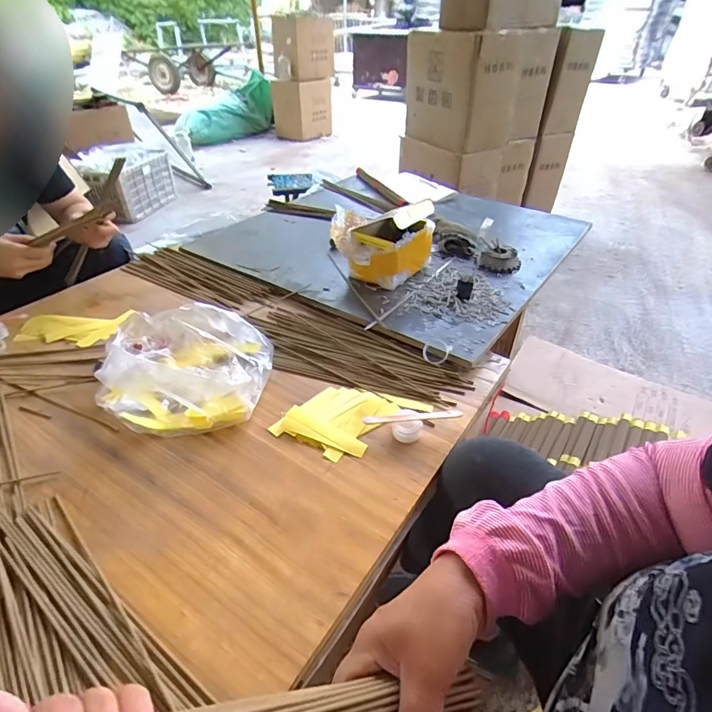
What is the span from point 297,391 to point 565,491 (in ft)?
1.23

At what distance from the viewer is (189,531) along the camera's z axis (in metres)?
0.44

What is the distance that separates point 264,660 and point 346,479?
18.8 centimetres

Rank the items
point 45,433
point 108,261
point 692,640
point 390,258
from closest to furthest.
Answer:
point 692,640 → point 45,433 → point 390,258 → point 108,261

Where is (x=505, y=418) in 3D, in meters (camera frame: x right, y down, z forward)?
(0.378, 0.158, 1.110)

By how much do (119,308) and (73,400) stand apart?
0.761 feet

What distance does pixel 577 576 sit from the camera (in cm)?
30.2

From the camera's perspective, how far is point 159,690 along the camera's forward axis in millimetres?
337

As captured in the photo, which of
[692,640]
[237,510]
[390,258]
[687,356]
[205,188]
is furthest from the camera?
[205,188]

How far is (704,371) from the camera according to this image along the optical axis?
129.3cm

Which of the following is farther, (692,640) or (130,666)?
(130,666)

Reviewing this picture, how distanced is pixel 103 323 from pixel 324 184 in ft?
2.49

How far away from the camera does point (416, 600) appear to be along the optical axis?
0.911ft

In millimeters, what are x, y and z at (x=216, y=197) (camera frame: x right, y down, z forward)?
(-803, -911, 2515)

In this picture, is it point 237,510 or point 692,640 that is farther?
point 237,510

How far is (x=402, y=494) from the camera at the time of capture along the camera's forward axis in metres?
0.48

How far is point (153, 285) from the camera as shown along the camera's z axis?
2.750 ft

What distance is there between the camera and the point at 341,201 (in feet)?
3.92

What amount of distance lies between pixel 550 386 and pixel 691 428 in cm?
36.9

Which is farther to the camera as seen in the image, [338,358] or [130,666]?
[338,358]

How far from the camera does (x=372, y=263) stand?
77.1cm

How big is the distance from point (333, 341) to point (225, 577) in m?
0.37

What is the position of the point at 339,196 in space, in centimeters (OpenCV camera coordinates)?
(-4.7, -44.0, 120.6)
